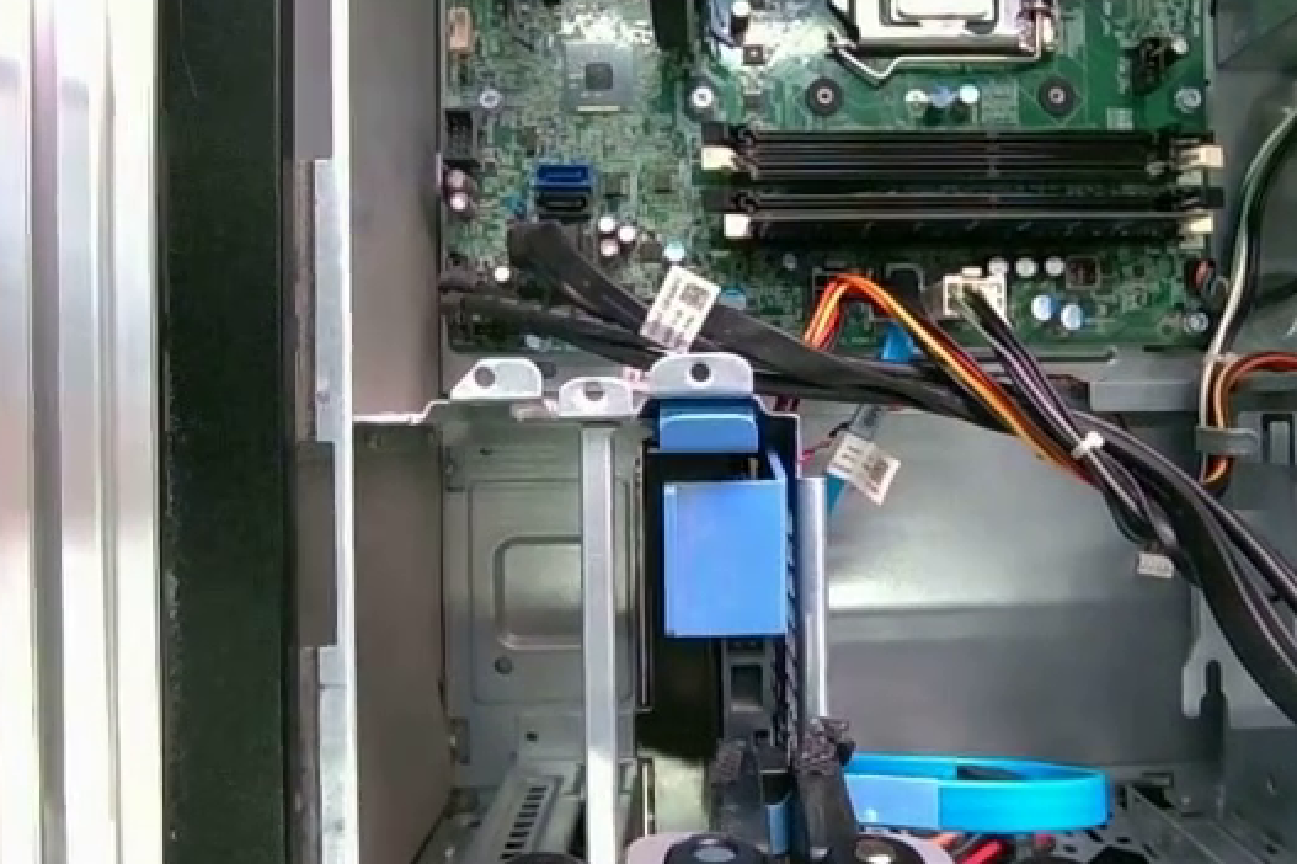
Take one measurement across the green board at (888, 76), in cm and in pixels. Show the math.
Actual size ≈ 24.3 cm
Opposite edges: (446, 76), (1204, 76)
Size in pixels = 1204 − 446 = 758 px
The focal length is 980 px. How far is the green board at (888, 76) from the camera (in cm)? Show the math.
Depth = focal length × actual size ÷ size in pixels = 980 × 24.3 ÷ 758 = 31.4 cm
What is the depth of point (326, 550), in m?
0.15
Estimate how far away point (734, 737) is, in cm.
16.8
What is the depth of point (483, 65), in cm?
30.4
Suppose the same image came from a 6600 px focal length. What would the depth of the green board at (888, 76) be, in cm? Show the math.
Depth = focal length × actual size ÷ size in pixels = 6600 × 24.3 ÷ 758 = 211.6 cm
